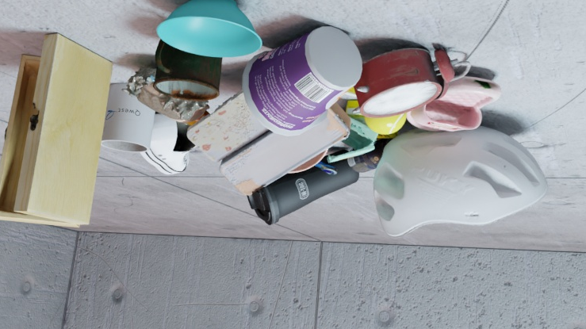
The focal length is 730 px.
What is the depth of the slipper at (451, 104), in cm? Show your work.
Edge pixels: (425, 130), (493, 81)
Actual span parallel to the image plane: about 12.4 cm
Span in the image = sqrt((493 - 425)^2 + (130 - 81)^2) = 84 px
Distance from the camera = focal length * actual span / span in the image = 730 * 12.4 / 84 = 107.8 cm
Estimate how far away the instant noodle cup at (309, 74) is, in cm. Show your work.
Edge pixels: (249, 108), (359, 53)
Actual span parallel to the image plane: about 15.8 cm
Span in the image = sqrt((359 - 249)^2 + (108 - 53)^2) = 123 px
Distance from the camera = focal length * actual span / span in the image = 730 * 15.8 / 123 = 93.8 cm
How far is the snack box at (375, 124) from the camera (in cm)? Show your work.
Edge pixels: (345, 107), (404, 124)
Actual span parallel to the image plane: about 10.4 cm
Span in the image = sqrt((404 - 345)^2 + (124 - 107)^2) = 61 px
Distance from the camera = focal length * actual span / span in the image = 730 * 10.4 / 61 = 124.5 cm
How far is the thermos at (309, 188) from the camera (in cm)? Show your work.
Edge pixels: (254, 211), (349, 163)
Actual span parallel to the image plane: about 21.5 cm
Span in the image = sqrt((349 - 254)^2 + (211 - 163)^2) = 106 px
Distance from the camera = focal length * actual span / span in the image = 730 * 21.5 / 106 = 148.1 cm
